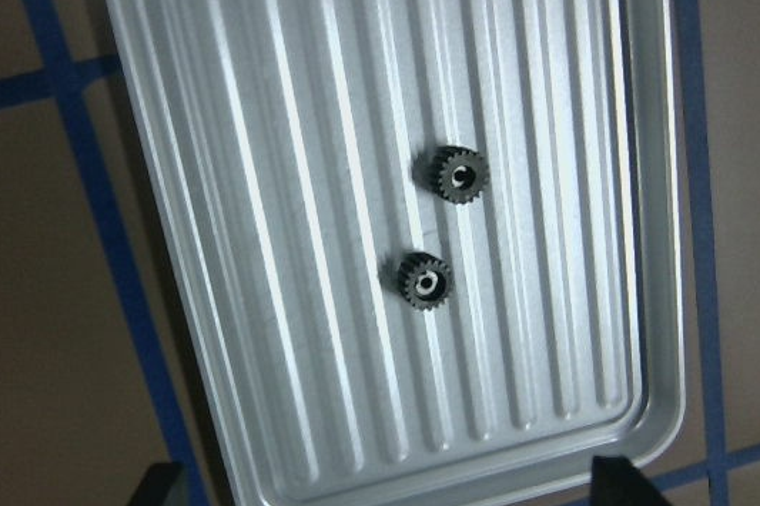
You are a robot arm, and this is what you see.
Query: How much should the hand move in the plane normal to the approach direction to point right at the tray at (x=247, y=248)? [m]
Result: left 0.047 meters, up 0.041 meters
Query: What's the forward offset of the tray from the fingertips along the tool axis? [m]
Result: around 0.106 meters
